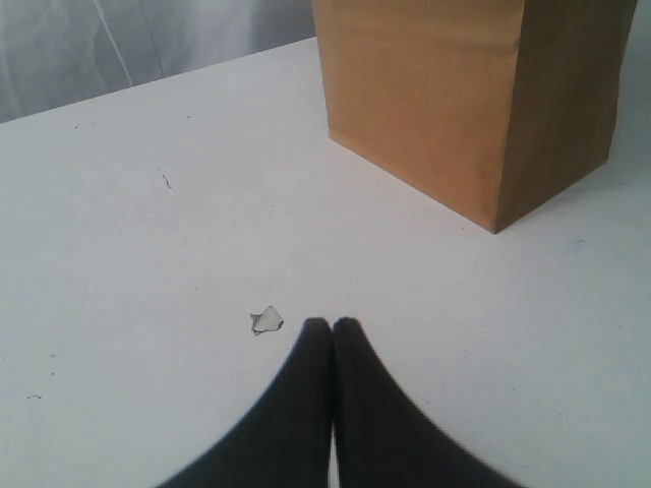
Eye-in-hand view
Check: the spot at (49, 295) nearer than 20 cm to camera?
No.
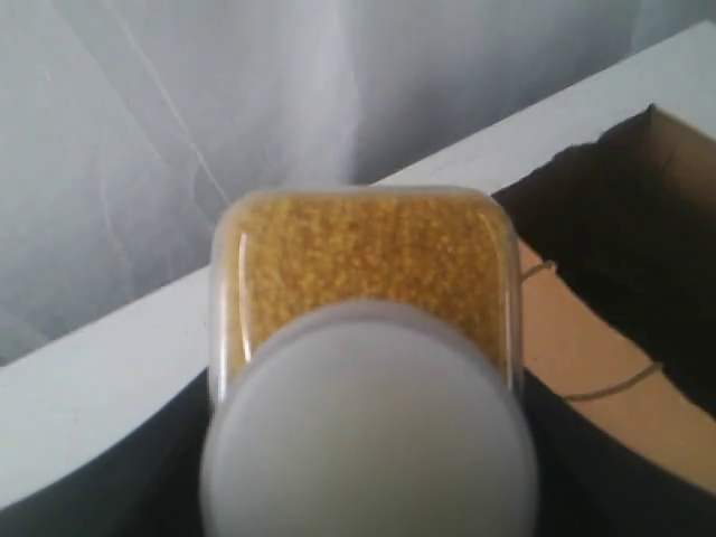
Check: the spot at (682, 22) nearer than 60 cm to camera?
No.
